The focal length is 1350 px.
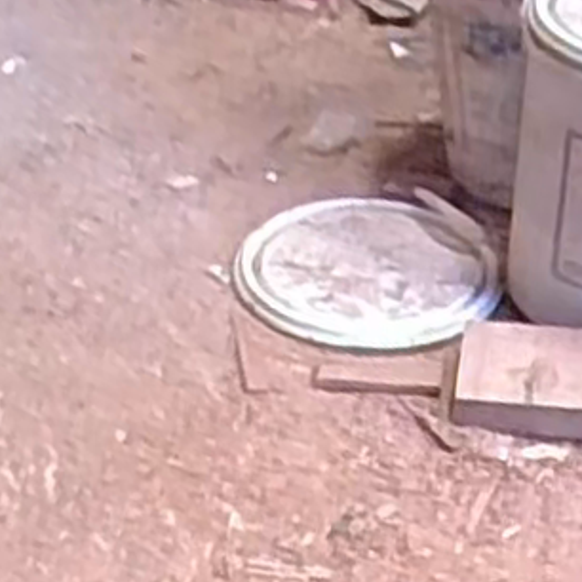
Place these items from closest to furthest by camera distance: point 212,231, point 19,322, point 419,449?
point 419,449, point 19,322, point 212,231

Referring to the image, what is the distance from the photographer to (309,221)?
996mm

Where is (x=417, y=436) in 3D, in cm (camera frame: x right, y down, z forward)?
(7.5, 8.7, 79.8)

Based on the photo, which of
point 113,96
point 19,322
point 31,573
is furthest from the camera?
point 113,96

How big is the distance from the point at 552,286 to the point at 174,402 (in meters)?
0.253

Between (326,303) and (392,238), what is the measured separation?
0.093 metres

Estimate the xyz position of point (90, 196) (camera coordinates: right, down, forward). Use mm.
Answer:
(-151, -71, 1049)

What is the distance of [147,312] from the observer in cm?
90.8

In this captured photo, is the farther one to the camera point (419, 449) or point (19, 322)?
point (19, 322)

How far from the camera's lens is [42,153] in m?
1.111

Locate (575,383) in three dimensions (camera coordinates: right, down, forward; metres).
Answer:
(0.170, 0.055, 0.795)

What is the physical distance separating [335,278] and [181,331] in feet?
0.382

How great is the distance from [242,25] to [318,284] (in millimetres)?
495

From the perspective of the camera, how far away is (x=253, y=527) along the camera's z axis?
729mm

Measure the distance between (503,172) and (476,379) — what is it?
0.868ft

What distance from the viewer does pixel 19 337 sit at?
88.1 cm

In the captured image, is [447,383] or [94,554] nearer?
[94,554]

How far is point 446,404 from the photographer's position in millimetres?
809

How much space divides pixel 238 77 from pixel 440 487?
1.984 ft

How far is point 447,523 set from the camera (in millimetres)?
736

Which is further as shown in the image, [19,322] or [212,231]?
[212,231]

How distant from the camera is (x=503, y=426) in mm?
793

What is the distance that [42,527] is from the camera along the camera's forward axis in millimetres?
732
